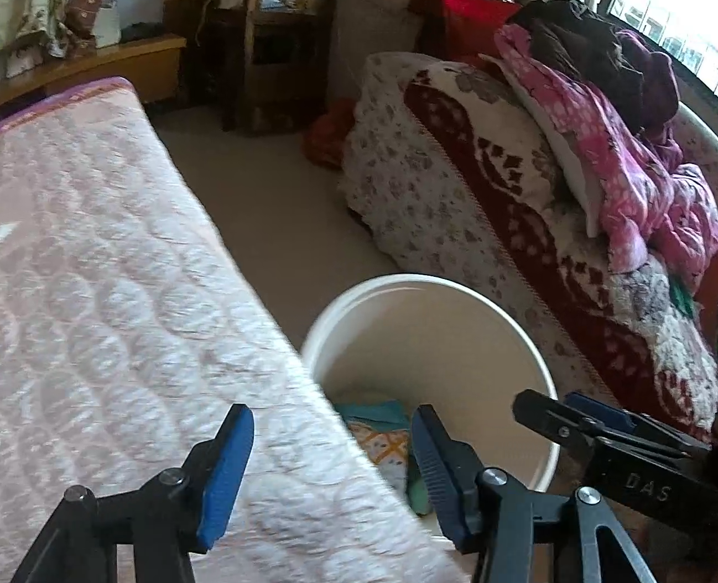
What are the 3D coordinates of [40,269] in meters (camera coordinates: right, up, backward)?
(-0.207, 0.022, -0.149)

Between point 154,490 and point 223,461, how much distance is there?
0.88 inches

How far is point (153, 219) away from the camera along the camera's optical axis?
0.660ft

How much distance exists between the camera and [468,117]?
21.12 inches

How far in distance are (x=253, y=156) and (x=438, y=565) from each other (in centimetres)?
122.8

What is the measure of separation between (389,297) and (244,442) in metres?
0.261

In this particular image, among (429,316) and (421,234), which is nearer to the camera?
(429,316)

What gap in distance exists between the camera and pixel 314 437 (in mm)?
142

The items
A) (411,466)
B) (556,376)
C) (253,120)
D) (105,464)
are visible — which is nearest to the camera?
(105,464)

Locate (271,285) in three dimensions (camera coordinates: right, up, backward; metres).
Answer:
(-0.202, 0.014, -0.770)

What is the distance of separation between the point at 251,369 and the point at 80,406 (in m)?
0.091

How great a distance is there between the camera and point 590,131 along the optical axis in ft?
1.404

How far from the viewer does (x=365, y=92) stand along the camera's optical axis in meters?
0.718

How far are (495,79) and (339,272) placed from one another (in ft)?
1.937

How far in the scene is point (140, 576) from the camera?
3.5 cm

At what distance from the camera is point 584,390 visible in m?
0.487

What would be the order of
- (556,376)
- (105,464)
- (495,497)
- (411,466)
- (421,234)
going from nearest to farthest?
(495,497) < (105,464) < (411,466) < (556,376) < (421,234)

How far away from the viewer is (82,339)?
0.134 metres

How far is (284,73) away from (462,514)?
1366 mm

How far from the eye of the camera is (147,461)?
112 mm

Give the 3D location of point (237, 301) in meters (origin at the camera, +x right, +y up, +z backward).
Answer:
(-0.067, -0.005, -0.179)

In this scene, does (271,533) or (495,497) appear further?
(271,533)
